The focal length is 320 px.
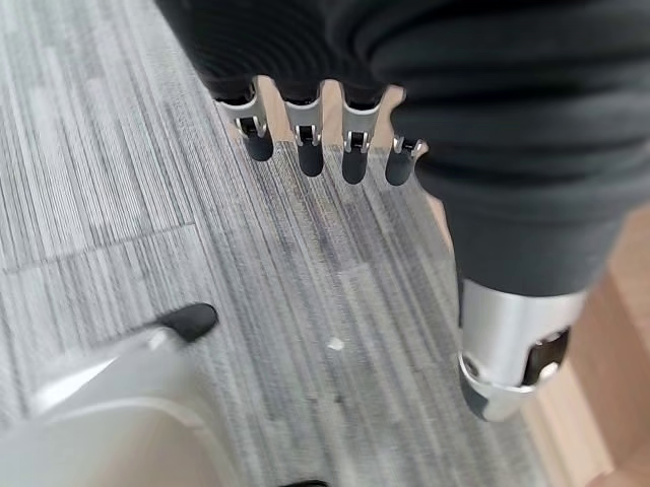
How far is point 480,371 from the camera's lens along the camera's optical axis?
8.3cm

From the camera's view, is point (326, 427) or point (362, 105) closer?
point (362, 105)

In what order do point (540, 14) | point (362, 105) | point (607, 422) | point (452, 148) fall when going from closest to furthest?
point (540, 14)
point (452, 148)
point (362, 105)
point (607, 422)

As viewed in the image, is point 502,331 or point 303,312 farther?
point 303,312

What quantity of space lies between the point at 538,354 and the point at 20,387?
701 mm

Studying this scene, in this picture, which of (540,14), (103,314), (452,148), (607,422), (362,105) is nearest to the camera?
(540,14)

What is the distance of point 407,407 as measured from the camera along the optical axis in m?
0.625

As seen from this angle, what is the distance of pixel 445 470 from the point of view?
61.2 cm

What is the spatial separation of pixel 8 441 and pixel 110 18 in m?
0.845

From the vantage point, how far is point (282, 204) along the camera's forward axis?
661 millimetres

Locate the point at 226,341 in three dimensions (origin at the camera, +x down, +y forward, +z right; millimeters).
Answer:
(147, 576, -191)

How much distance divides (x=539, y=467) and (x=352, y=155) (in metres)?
0.808

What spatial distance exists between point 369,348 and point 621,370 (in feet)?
1.843

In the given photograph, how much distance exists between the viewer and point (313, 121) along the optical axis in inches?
6.01

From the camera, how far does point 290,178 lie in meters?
0.680

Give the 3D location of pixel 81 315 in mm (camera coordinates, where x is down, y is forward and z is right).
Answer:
(91, 534, -420)

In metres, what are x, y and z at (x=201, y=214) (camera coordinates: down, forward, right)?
(-0.090, 0.617, -0.253)

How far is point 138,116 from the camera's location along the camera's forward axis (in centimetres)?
63.3

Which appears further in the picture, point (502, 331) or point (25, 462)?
point (25, 462)

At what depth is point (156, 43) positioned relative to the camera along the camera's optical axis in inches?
26.70

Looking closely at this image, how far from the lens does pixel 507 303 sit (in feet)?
0.235

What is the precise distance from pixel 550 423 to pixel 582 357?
161 mm

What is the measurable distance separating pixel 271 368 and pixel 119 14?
31.82 inches
